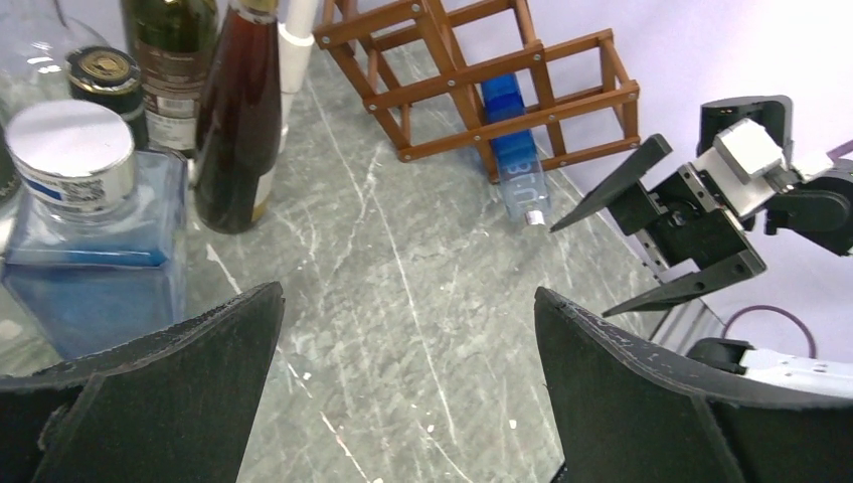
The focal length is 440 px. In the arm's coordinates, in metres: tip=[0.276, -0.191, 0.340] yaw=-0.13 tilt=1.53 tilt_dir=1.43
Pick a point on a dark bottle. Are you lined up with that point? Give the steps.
Dark bottle: at (105, 83)
Where the gripper would land if it went straight down: (275, 457)
Error right in the picture ≈ -0.134 m
Error up in the picture ≈ 0.095 m
Picture right, in the arm's axes = (cos(yaw), sin(yaw)) = (cos(-0.13), sin(-0.13)) = (0.992, -0.130)
Picture up, in the arm's axes = (-sin(yaw), cos(yaw)) = (0.130, 0.992)
Move = error right × picture right + error up × picture up = -0.134 × (0.992, -0.130) + 0.095 × (0.130, 0.992) = (-0.121, 0.112) m
Target = tip + move = (0.276, -0.191) + (-0.121, 0.112) = (0.155, -0.079) m
Length of the move = √((-0.121)² + 0.112²) = 0.165 m
Lined up (within 0.02 m)? 0.165 ≥ 0.02, so no
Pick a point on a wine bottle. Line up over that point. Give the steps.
Wine bottle: at (170, 25)
Where the gripper would land if it went straight down: (275, 457)
Error right in the picture ≈ -0.172 m
Error up in the picture ≈ 0.278 m
Picture right, in the arm's axes = (cos(yaw), sin(yaw)) = (cos(-0.13), sin(-0.13)) = (0.992, -0.130)
Picture up, in the arm's axes = (-sin(yaw), cos(yaw)) = (0.130, 0.992)
Move = error right × picture right + error up × picture up = -0.172 × (0.992, -0.130) + 0.278 × (0.130, 0.992) = (-0.134, 0.298) m
Target = tip + move = (0.276, -0.191) + (-0.134, 0.298) = (0.142, 0.107) m
Length of the move = √((-0.134)² + 0.298²) = 0.327 m
Already lined up (within 0.02 m)? 0.327 ≥ 0.02, so no
